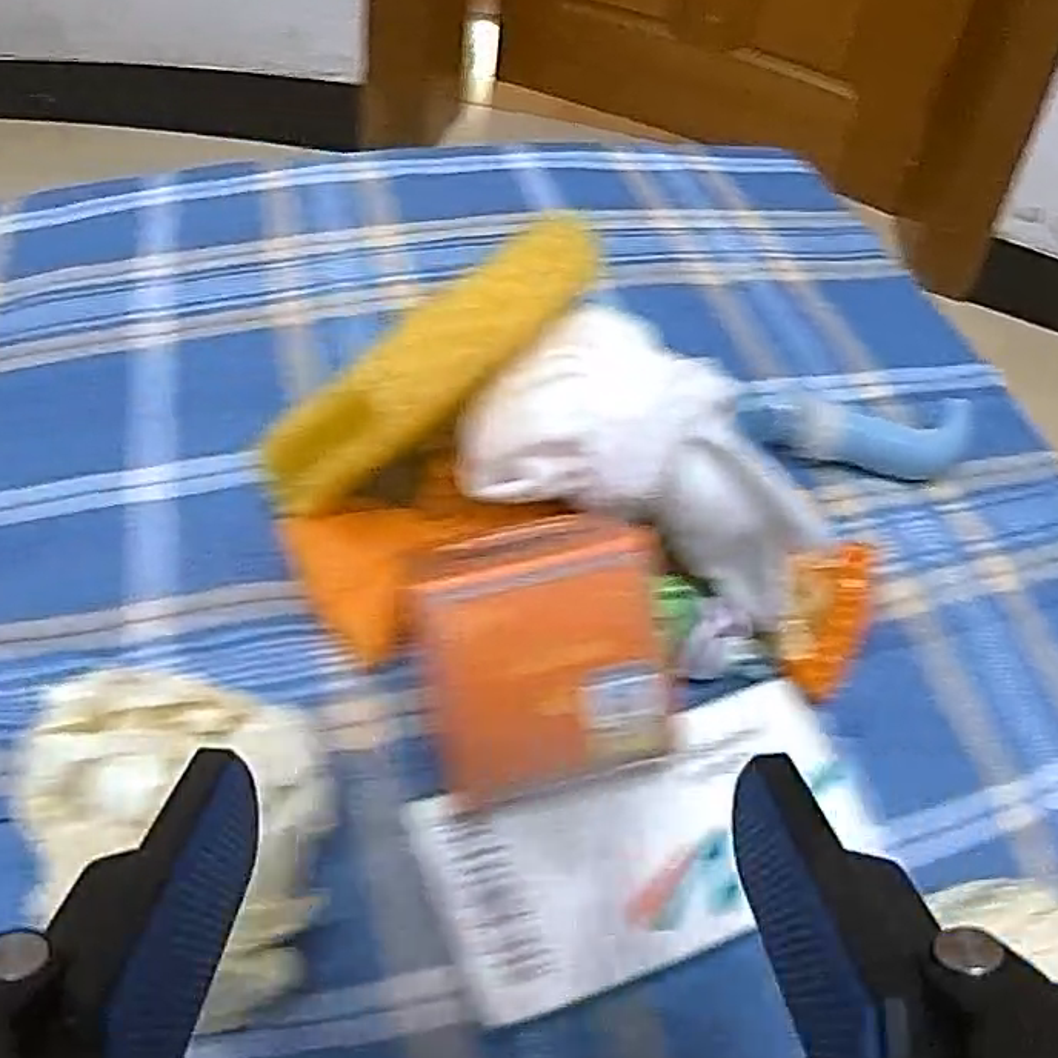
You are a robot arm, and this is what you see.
Query: Would the snack wrapper sit on the right once the photo is rotated through 180 degrees?
Result: no
Query: Nudge the yellow sponge a little rightward in the picture: are the snack wrapper and the yellow sponge then further apart or closer together?
Result: closer together
